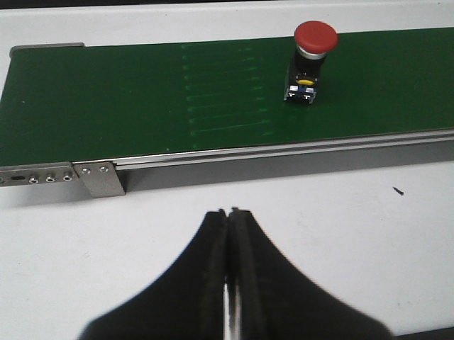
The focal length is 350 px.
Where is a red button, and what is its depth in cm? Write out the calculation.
Pixel: (316, 37)
Endpoints: (294, 37), (338, 37)
Size in the image = 338 − 294 = 44 px
Actual size ≈ 3.7 cm
Distance = focal length × actual size ÷ size in the image = 350 × 3.7 ÷ 44 = 29.4 cm
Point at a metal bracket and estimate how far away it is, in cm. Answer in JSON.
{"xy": [98, 176], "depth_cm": 33.1}
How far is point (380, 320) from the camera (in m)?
0.315
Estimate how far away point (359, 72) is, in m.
0.385
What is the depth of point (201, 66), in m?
0.381
